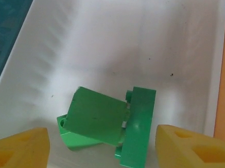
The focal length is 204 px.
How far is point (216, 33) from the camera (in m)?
0.14
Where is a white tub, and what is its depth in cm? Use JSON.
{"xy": [138, 14], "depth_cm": 23.1}
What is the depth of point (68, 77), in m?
0.22
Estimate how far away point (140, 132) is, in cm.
15.9
